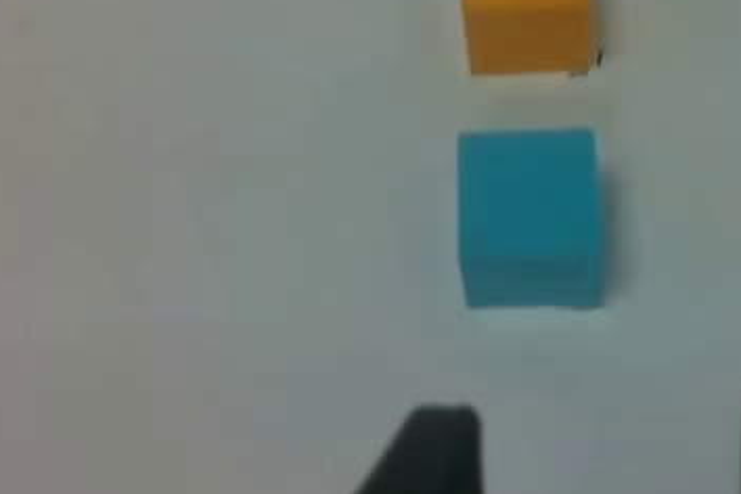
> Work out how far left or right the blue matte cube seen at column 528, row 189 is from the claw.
Left: 0.4 cm
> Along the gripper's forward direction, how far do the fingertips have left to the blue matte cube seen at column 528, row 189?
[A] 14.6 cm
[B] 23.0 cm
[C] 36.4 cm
B
